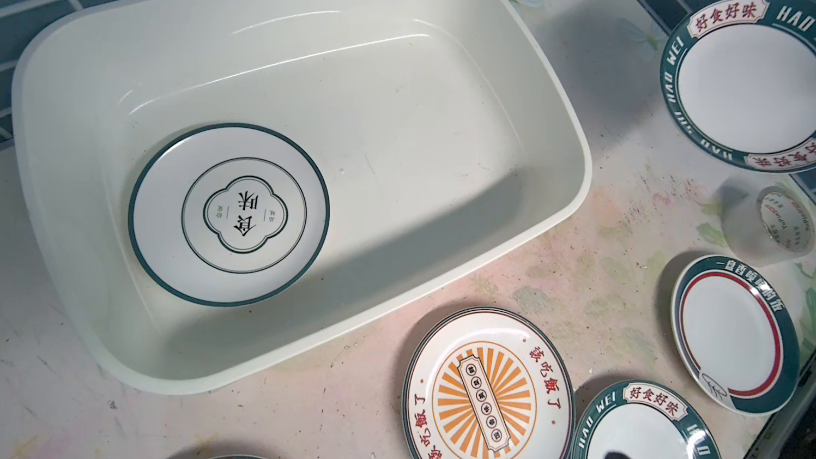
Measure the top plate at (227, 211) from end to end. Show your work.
True span: about 18.1 cm
Edge pixels: (228, 124), (228, 305)
Apparent span = 305 - 124 = 181 px
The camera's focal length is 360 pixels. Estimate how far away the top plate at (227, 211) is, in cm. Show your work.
Distance = focal length * true span / apparent span = 360 * 18.1 / 181 = 36.0 cm
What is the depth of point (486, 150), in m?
0.452
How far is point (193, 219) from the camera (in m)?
0.358
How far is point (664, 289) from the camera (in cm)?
46.0
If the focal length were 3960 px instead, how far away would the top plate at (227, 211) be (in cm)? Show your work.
Distance = focal length * true span / apparent span = 3960 * 18.1 / 181 = 396.0 cm
